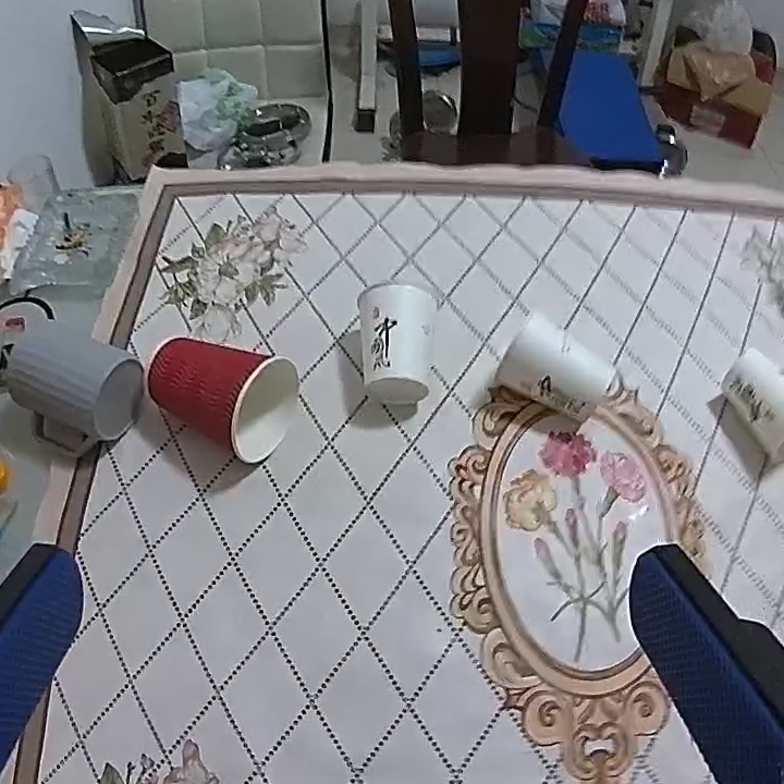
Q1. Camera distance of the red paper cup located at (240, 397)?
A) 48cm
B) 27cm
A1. A) 48cm

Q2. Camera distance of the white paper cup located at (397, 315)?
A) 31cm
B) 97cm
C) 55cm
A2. C) 55cm

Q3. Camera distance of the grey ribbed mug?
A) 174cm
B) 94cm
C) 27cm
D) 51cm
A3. D) 51cm

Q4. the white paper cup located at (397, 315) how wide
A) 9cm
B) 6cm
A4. B) 6cm

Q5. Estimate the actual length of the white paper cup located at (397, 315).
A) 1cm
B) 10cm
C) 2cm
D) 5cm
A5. B) 10cm

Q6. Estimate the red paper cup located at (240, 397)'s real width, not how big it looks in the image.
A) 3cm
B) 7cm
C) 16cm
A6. B) 7cm

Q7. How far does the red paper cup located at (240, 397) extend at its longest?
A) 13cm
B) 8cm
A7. A) 13cm

